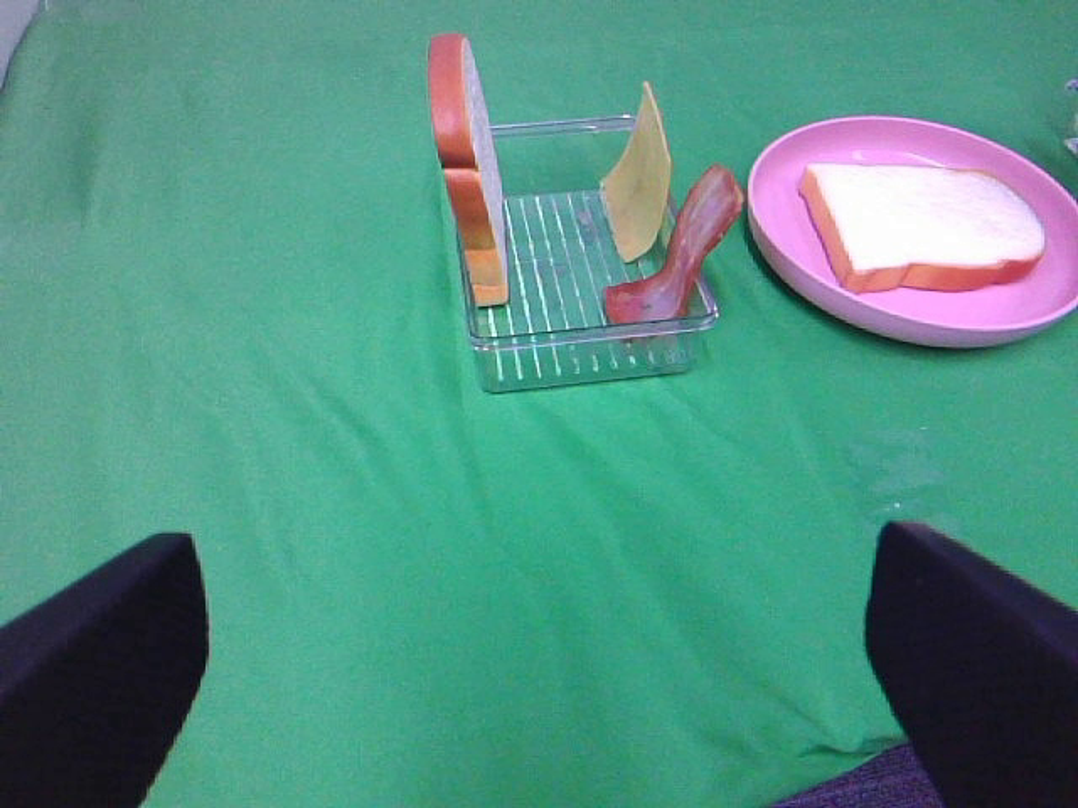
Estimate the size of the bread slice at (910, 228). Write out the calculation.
Actual size ≈ 13.5 cm
Opposite edges: (816, 228), (1041, 228)
Apparent size = 1041 − 816 = 225 px
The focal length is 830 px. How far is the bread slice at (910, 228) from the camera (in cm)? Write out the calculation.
Depth = focal length × actual size / apparent size = 830 × 13.5 / 225 = 49.8 cm
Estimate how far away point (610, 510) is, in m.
0.416
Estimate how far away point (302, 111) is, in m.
0.639
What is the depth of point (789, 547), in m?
0.405
